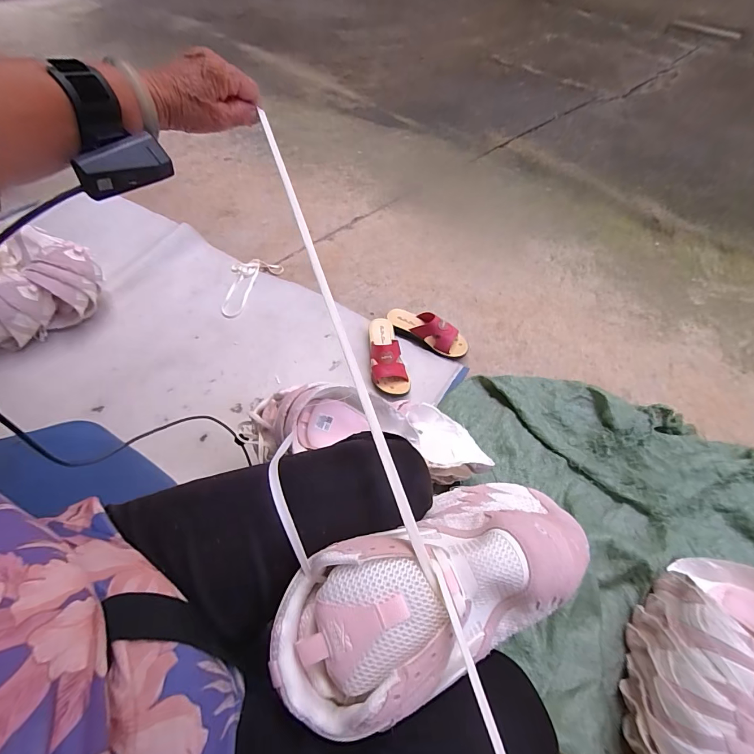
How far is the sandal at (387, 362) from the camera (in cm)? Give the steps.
Edges: (373, 319), (396, 397)
Real size ≈ 20.0 cm
Size in pixels = sqrt((396 - 373)^2 + (397 - 319)^2) = 81 px
Focal length ≈ 370 px
Depth = focal length * real size / size in pixels = 370 * 20.0 / 81 = 91.4 cm
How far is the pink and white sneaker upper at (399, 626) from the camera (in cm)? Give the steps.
Edges: (278, 693), (552, 500)
Real size ≈ 26.4 cm
Size in pixels = sqrt((552 - 278)^2 + (693 - 500)^2) = 335 px
Depth = focal length * real size / size in pixels = 370 * 26.4 / 335 = 29.2 cm
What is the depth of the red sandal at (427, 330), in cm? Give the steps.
Edges: (390, 311), (467, 352)
Real size ≈ 23.0 cm
Size in pixels = sqrt((467 - 390)^2 + (352 - 311)^2) = 87 px
Depth = focal length * real size / size in pixels = 370 * 23.0 / 87 = 97.8 cm
